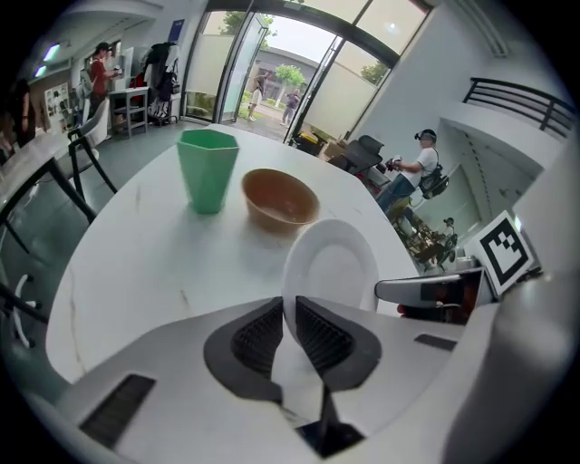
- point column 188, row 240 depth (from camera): 14.1 cm
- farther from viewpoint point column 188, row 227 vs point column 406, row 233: Point column 406, row 233
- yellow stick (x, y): Can't see any yellow stick
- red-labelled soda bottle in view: No
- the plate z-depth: 13.1 cm
